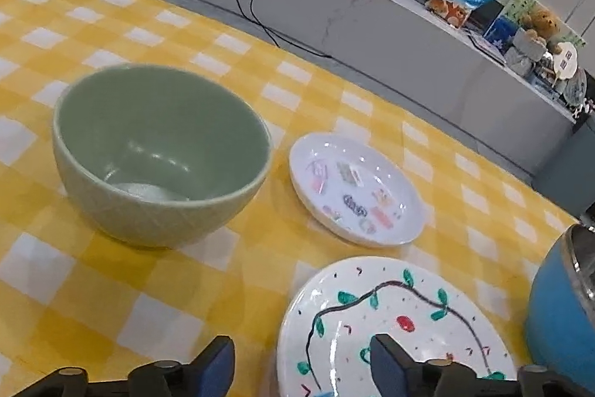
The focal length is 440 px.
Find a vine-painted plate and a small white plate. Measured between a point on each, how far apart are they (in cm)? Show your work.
Vine-painted plate: pixel (345, 338), depth ~ 19.2 cm
Small white plate: pixel (356, 188), depth ~ 27.5 cm
Gap in the image plane ~ 7.8 cm
Depth gap = 27.5 - 19.2 = 8.3 cm
Distance = sqrt(gap in the image plane**2 + depth gap**2) = sqrt(7.8**2 + 8.3**2) = 11.4 cm
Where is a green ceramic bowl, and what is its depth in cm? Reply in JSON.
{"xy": [162, 154], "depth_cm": 20.7}
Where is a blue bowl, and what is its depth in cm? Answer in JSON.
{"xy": [588, 324], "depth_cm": 19.1}
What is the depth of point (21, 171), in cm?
17.8
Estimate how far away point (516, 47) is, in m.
1.355
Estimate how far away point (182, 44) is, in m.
0.312
